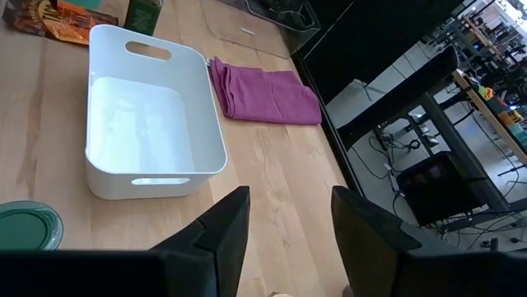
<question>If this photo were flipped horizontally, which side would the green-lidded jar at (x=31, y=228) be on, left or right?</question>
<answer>right</answer>
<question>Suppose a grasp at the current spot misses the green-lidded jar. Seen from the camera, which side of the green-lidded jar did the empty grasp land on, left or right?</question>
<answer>right</answer>
